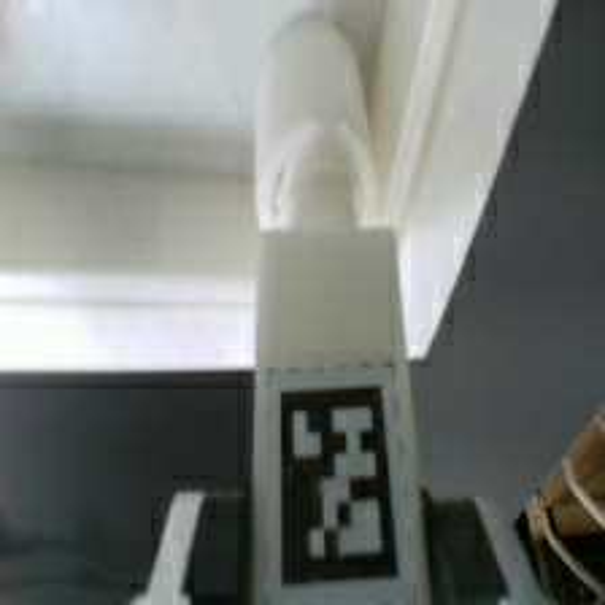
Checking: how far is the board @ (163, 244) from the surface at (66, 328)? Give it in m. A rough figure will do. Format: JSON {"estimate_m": 0.03}
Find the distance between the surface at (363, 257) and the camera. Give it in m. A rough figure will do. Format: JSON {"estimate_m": 0.09}
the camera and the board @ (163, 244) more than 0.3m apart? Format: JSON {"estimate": false}
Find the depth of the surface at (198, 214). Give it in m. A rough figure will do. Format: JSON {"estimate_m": 0.13}
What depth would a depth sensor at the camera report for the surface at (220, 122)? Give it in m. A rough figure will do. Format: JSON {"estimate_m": 0.13}
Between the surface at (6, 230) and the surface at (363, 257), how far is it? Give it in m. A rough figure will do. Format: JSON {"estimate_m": 0.10}
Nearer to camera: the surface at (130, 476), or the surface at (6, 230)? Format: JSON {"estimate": "surface at (6, 230)"}
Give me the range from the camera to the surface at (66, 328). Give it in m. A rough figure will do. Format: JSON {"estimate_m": 0.13}
